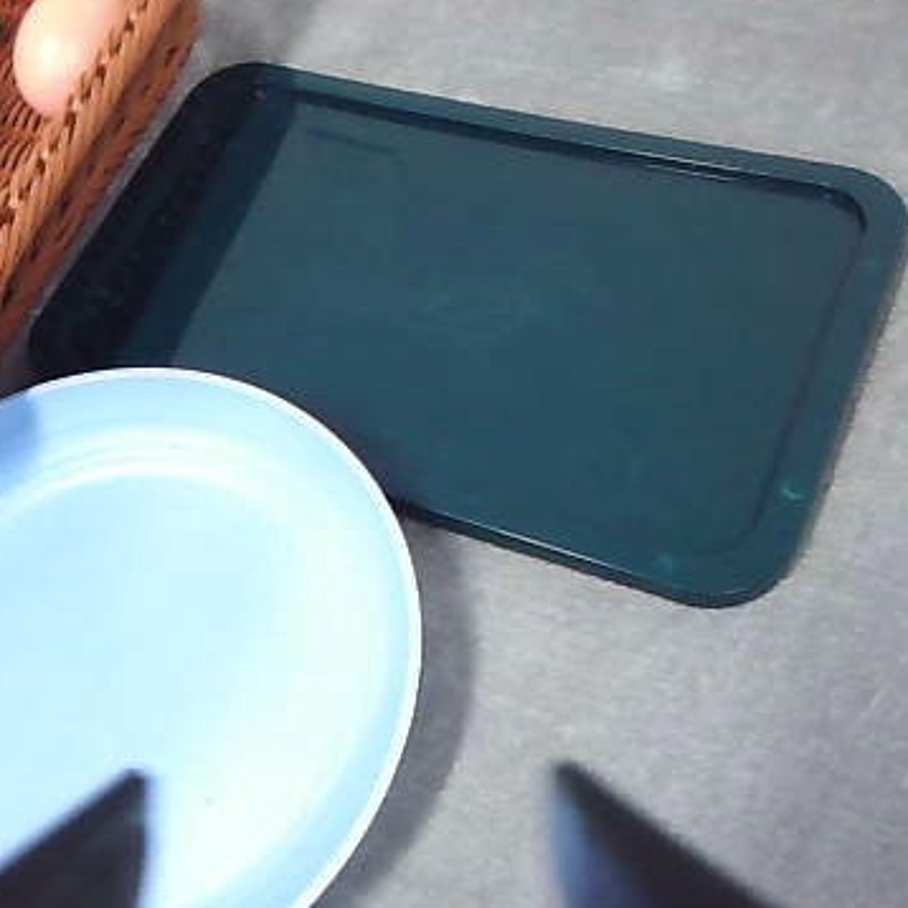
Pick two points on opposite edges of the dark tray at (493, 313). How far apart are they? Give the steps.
True size ≈ 26.2 cm
Opposite edges: (130, 182), (852, 413)
Apparent size = √((852 - 130)² + (413 - 182)²) = 758 px
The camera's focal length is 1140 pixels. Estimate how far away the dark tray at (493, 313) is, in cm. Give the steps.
Depth = focal length × true size / apparent size = 1140 × 26.2 / 758 = 39.4 cm
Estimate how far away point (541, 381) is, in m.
0.36
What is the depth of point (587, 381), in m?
0.35
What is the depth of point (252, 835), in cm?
31.1
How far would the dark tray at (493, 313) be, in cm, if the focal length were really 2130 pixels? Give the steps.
Depth = focal length × true size / apparent size = 2130 × 26.2 / 758 = 73.6 cm
